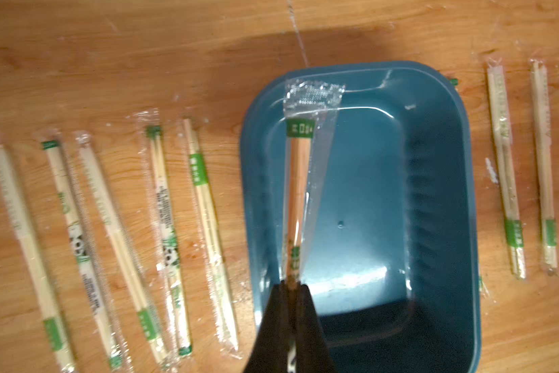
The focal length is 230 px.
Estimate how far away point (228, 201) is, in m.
0.218
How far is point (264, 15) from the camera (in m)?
0.211
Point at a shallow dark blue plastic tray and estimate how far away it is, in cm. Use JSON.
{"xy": [470, 217], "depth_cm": 16.9}
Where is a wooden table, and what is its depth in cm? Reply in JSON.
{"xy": [170, 40], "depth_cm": 20.6}
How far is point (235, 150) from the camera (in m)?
0.216
